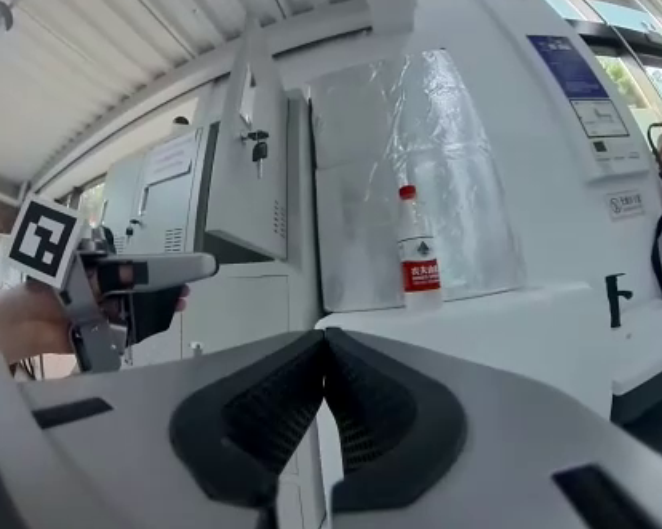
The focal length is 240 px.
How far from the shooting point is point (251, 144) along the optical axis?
1.036ft

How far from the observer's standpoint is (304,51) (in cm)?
105.4

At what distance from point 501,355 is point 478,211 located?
11.45 inches

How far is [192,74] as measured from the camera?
113.5 centimetres

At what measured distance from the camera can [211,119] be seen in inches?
23.30

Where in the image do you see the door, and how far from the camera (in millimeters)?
[243,189], 301 millimeters

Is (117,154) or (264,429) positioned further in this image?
(117,154)

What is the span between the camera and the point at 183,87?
1.211 meters

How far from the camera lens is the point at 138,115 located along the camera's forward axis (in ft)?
4.471

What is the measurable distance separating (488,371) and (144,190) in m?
0.903

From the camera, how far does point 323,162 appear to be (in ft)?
1.836

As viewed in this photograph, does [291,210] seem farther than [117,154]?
No

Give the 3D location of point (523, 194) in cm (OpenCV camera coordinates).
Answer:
(72.3, -22.8, 73.7)

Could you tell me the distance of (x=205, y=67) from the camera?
3.645ft

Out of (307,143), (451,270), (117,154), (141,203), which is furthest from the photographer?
(117,154)

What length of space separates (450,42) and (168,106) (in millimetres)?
1912

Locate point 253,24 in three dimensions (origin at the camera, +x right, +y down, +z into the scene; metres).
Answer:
(-0.141, -0.420, 0.286)

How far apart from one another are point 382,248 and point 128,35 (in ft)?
6.678
